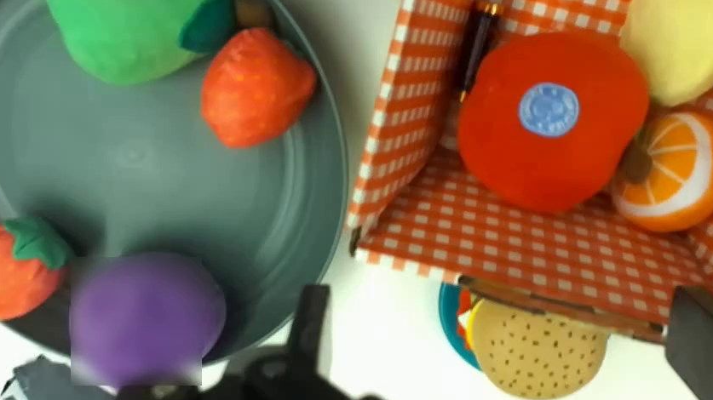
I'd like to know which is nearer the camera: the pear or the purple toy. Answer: the pear
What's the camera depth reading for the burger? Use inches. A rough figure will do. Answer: 12 inches
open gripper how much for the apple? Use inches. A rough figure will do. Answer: 3 inches
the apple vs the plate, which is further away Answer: the plate
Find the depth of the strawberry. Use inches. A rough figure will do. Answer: 11 inches
